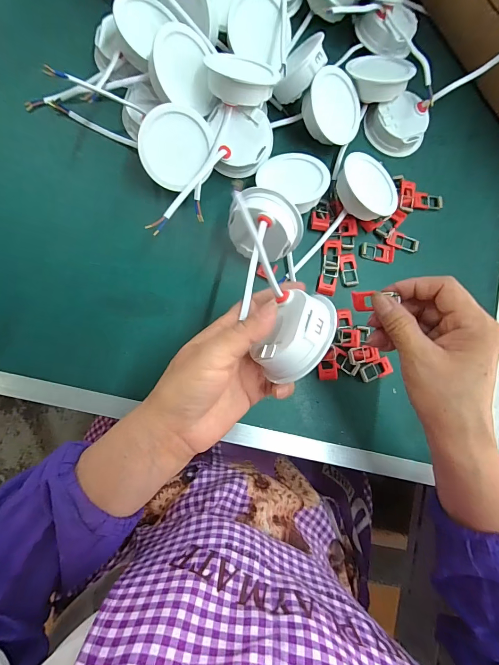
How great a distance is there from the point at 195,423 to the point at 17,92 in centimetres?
38.2

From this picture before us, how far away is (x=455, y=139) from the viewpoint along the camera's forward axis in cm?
40.1

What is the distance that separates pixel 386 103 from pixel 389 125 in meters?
0.025

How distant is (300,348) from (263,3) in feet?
1.190

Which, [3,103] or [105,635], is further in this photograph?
[3,103]

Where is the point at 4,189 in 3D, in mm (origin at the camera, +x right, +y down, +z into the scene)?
(-252, -147, 343)

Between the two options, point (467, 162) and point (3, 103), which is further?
point (467, 162)

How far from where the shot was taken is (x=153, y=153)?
313 millimetres

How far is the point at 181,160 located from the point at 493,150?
37.6 cm

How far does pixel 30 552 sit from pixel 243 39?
48.2 centimetres

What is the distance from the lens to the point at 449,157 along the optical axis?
1.308 ft

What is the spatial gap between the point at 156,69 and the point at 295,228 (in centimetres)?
18.5

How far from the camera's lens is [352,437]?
341 mm

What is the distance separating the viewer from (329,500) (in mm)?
393

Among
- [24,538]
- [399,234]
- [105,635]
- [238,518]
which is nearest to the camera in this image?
[105,635]

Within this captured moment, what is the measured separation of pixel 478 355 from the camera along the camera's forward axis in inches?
8.58

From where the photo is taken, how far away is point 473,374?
0.219 meters

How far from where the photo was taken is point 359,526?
16.76 inches

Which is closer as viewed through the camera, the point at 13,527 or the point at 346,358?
the point at 13,527

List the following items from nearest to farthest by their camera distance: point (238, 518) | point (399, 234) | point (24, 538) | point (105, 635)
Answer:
point (105, 635)
point (24, 538)
point (238, 518)
point (399, 234)

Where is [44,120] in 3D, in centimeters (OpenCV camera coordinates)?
(-21.0, -21.6, 34.0)

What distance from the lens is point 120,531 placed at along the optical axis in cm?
23.5

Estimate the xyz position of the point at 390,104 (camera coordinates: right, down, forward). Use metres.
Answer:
(0.155, -0.252, 0.368)
